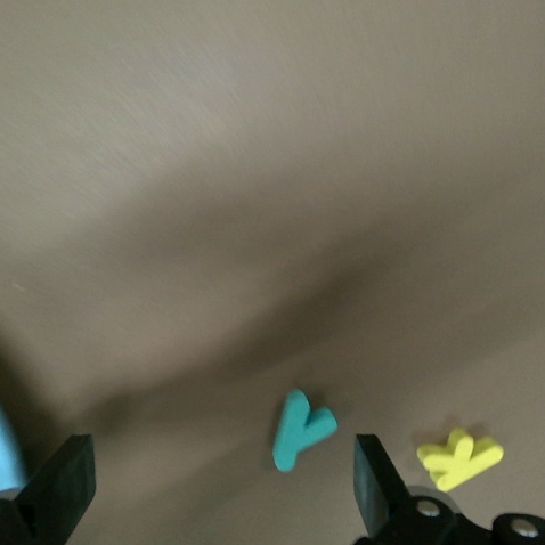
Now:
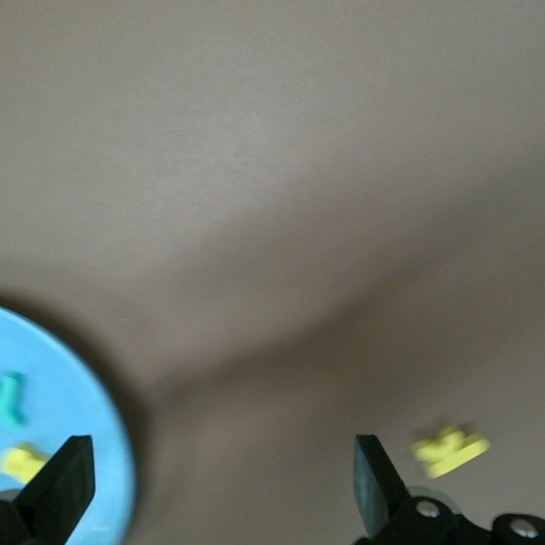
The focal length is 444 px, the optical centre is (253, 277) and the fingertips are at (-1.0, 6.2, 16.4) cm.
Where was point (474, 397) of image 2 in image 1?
[488, 392]
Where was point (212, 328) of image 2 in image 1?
[149, 306]
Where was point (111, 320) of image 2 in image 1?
[1, 290]
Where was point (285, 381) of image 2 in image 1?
[250, 378]
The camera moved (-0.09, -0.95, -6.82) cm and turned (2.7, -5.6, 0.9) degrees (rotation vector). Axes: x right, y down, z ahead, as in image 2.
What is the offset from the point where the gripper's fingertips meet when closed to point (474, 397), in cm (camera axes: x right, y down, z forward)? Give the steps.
Match in image 1: (488, 392)
Lens distortion: small
Without the rotation = (488, 392) rotated by (-2.7, 5.6, -0.9) degrees = (553, 418)
Shift in x = 553 - 474 = 79 px
Pixels from centre = 553 - 253 = 300 px
Depth = (focal length · move right - pixels from centre · move ahead) / shift = (444 · (-0.09) - 300 · (-6.82)) / 79 = (-39.96 - (-2046)) / 79 = 2006.04 / 79 = 25.4 cm
Right of the camera ≈ 12.8 cm
Down from the camera ≈ 7.0 cm
Offset = (right, down, depth) - fingertips = (12.8, 7.0, 25.4) - (-1.0, 6.2, 16.4) = (13.8, 0.8, 9.0) cm
Between the fingers? no
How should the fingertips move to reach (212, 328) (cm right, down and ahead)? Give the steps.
Match in image 1: (149, 306)
Lens distortion: small
Without the rotation = (149, 306) rotated by (-2.7, 5.6, -0.9) degrees = (194, 328)
Shift in x = 194 - 212 = -18 px
Pixels from centre = 194 - 253 = -59 px
Depth = (focal length · move right - pixels from centre · move ahead) / shift = (444 · (-0.09) - (-59) · (-6.82)) / (-18) = (-39.96 - 402.38) / (-18) = -442.34 / (-18) = 24.6 cm
Right of the camera = (x - centre x) · depth / focal length = (212 - 253) · 24.6 / 444 = -2.3 cm
Down from the camera = (y - centre y) · depth / focal length = (328 - 277) · 24.6 / 444 = 2.8 cm
Offset = (right, down, depth) - fingertips = (-2.3, 2.8, 24.6) - (-1.0, 6.2, 16.4) = (-1.3, -3.4, 8.2) cm
Between the fingers? no
